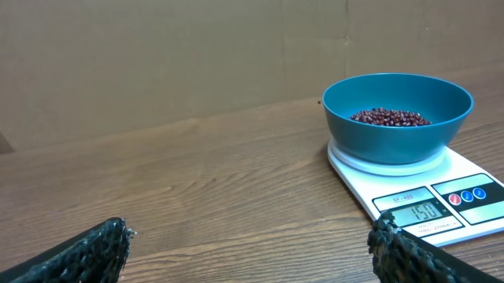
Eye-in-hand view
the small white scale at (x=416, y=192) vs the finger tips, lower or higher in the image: higher
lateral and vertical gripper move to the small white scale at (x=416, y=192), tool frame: 18 centimetres right and 10 centimetres down
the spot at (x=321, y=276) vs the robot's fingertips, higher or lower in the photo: lower
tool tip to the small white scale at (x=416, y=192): 26 centimetres
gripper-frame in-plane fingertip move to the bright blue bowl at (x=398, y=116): 21 centimetres right and 5 centimetres down
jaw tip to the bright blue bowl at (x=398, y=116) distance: 34 centimetres
